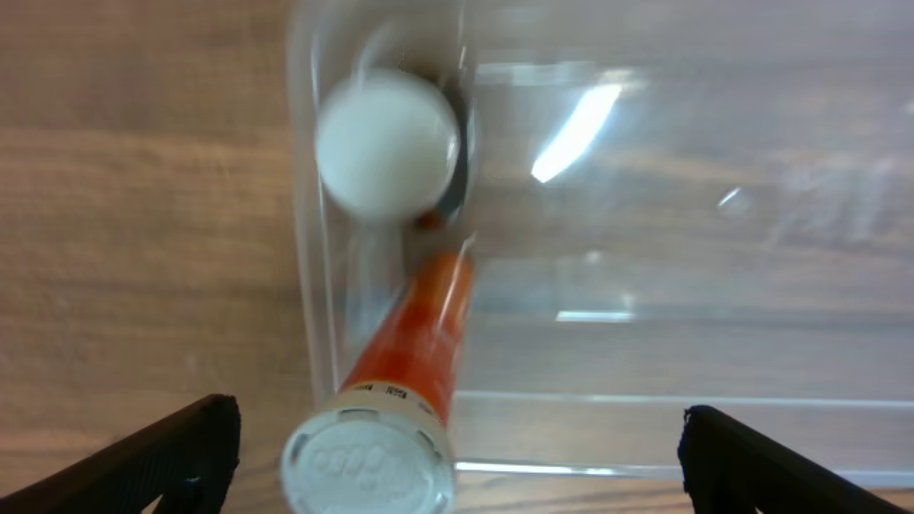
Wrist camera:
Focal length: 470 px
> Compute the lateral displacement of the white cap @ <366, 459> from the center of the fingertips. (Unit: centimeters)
Left by 1.6 cm.
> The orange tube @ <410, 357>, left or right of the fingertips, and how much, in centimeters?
Left by 1.1 cm.
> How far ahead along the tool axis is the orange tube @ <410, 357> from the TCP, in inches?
~0.8 in.
